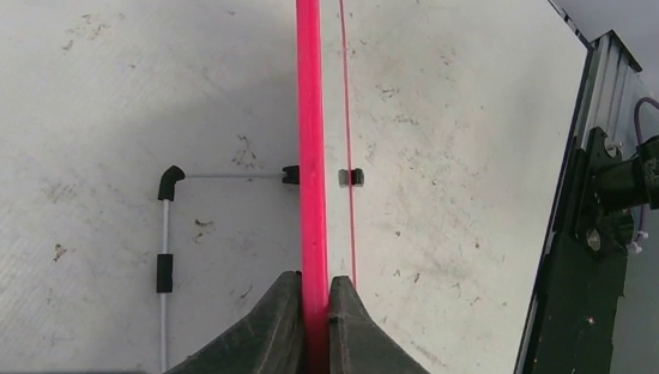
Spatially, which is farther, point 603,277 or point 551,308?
point 603,277

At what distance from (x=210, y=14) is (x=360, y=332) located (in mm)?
387

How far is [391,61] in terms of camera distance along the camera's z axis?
53.6 cm

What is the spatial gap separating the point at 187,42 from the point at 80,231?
0.169 metres

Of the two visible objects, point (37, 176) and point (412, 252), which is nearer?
point (37, 176)

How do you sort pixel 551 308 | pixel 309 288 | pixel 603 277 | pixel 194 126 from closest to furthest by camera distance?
pixel 309 288
pixel 194 126
pixel 551 308
pixel 603 277

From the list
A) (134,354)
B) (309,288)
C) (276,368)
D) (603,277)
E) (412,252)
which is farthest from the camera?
(603,277)

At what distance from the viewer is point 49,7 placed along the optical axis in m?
0.359

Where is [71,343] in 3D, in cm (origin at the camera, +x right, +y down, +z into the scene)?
(-15.7, 9.5, 31.0)

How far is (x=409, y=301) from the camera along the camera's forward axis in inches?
18.37

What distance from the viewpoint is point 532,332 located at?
0.554 metres

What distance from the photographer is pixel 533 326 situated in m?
0.558

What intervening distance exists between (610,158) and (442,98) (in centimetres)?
31.9

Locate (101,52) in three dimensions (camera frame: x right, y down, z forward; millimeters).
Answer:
(-159, -94, 371)

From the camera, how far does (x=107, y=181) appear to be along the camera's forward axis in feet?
1.145

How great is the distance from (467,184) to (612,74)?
428mm

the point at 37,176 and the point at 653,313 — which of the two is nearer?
the point at 37,176

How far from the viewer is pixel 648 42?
828mm

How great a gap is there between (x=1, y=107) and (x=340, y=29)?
297mm

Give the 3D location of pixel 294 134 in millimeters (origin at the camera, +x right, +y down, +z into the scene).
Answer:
(-30, -43, 445)

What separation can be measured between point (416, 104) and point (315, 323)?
0.453 metres

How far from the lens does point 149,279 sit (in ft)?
1.134

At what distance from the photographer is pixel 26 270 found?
1.010 ft
